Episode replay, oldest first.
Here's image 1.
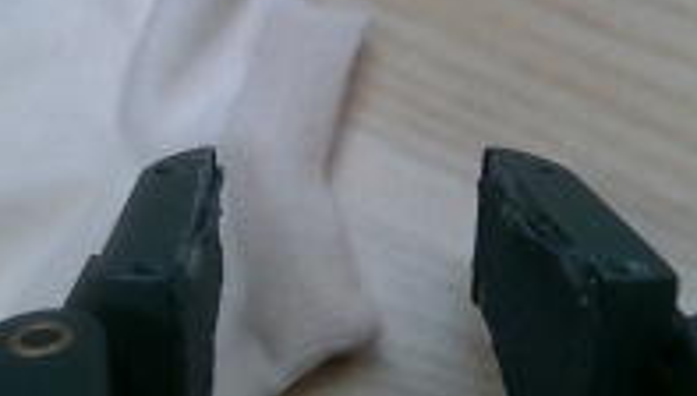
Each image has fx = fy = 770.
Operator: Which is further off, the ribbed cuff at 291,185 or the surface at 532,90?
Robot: The surface at 532,90
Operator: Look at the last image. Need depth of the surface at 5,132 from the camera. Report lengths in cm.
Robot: 14.0 centimeters
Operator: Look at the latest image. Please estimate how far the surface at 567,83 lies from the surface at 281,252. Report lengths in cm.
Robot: 6.2 centimeters
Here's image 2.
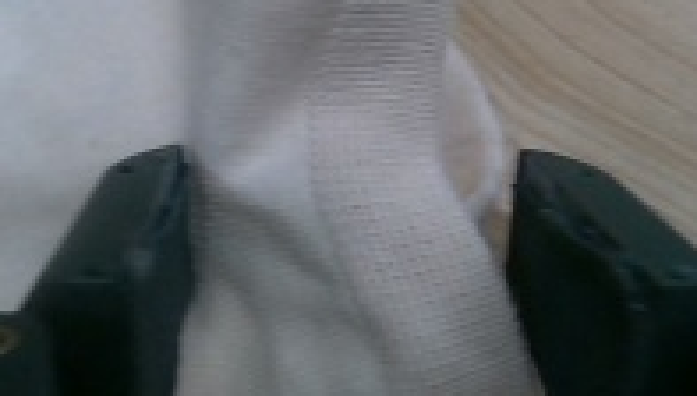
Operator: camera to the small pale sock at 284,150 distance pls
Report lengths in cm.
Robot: 8.4 centimeters
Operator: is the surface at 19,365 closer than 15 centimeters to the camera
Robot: Yes
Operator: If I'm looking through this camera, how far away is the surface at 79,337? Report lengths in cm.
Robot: 6.4 centimeters
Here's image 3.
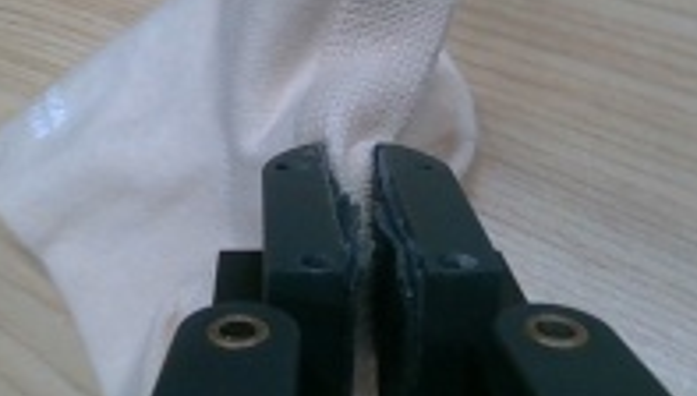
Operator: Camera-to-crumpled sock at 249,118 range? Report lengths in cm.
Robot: 12.1 centimeters
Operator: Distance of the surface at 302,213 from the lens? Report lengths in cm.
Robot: 8.8 centimeters
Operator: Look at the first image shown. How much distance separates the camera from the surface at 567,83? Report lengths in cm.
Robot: 13.6 centimeters
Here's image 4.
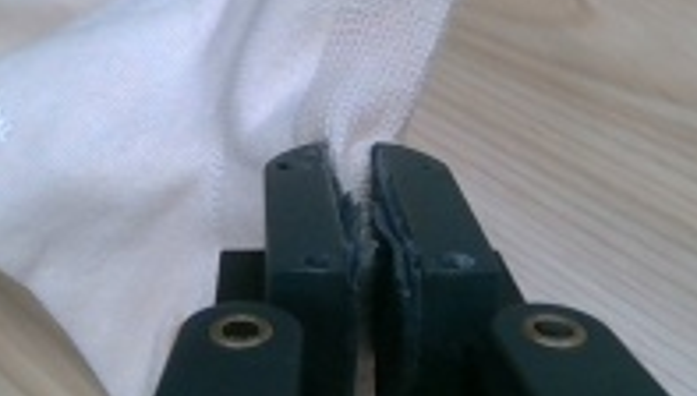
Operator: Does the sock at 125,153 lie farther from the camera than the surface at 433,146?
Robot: No
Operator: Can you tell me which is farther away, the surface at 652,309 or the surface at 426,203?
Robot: The surface at 652,309
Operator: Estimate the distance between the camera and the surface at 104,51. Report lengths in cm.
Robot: 13.7 centimeters
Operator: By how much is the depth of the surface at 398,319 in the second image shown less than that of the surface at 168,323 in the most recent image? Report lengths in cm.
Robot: 4.8 centimeters
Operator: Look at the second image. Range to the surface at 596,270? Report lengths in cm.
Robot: 7.2 centimeters
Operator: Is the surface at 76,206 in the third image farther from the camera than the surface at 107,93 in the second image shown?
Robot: Yes
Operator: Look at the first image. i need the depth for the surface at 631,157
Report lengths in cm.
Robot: 13.0 centimeters
